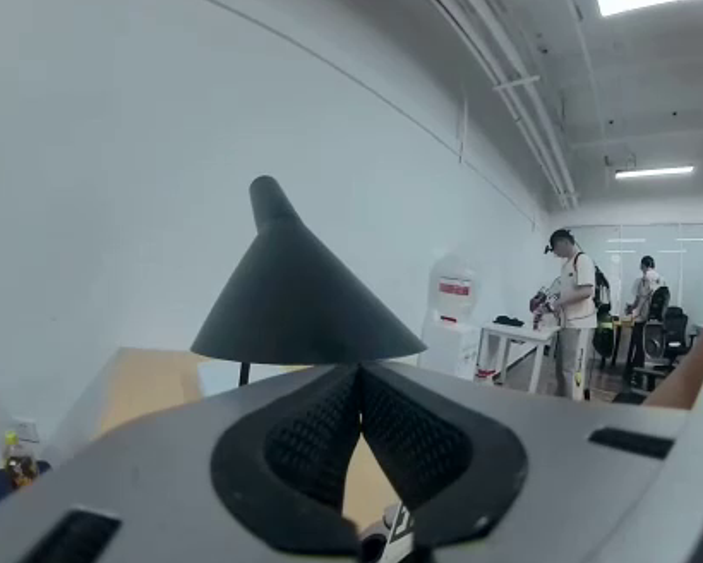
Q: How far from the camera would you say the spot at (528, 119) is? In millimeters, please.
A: approximately 1926 mm
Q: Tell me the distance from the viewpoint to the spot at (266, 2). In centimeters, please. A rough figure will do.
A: approximately 74 cm
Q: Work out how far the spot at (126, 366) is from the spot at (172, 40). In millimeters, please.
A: approximately 1152 mm
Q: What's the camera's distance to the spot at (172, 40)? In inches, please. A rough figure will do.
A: approximately 23 in
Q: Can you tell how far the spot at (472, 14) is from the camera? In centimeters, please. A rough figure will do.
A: approximately 106 cm
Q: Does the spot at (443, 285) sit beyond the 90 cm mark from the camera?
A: yes
